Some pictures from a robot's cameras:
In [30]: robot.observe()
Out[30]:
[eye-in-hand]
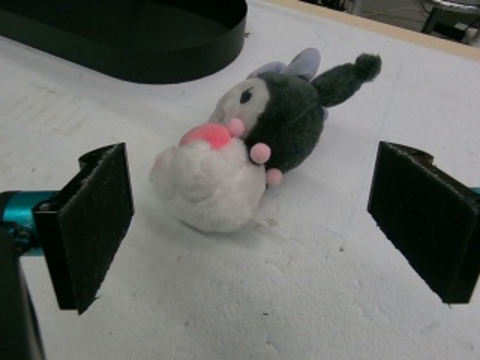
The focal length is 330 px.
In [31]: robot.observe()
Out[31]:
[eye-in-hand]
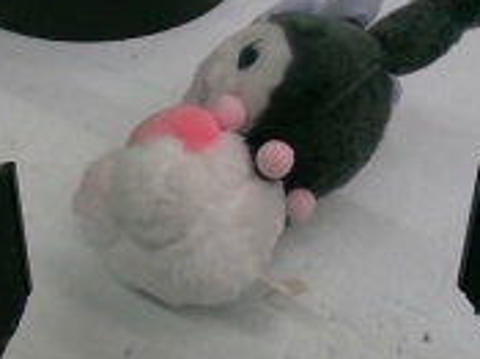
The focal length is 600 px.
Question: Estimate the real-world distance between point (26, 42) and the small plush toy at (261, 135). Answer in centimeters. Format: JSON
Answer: {"estimate_cm": 14.7}

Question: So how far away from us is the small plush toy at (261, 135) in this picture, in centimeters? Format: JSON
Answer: {"estimate_cm": 16.5}

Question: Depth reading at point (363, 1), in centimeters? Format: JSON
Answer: {"estimate_cm": 19.0}

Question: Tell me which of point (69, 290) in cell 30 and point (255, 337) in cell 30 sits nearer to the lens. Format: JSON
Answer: {"estimate": "point (69, 290) in cell 30"}

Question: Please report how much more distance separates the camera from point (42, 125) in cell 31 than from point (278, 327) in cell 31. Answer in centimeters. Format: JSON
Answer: {"estimate_cm": 5.3}

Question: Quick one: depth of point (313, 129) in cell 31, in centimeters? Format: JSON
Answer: {"estimate_cm": 16.5}

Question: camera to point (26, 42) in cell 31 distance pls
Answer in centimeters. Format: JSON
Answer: {"estimate_cm": 26.1}

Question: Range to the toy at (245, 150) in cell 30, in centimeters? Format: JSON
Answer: {"estimate_cm": 16.2}

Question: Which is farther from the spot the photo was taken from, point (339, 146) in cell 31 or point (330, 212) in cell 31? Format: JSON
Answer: {"estimate": "point (330, 212) in cell 31"}

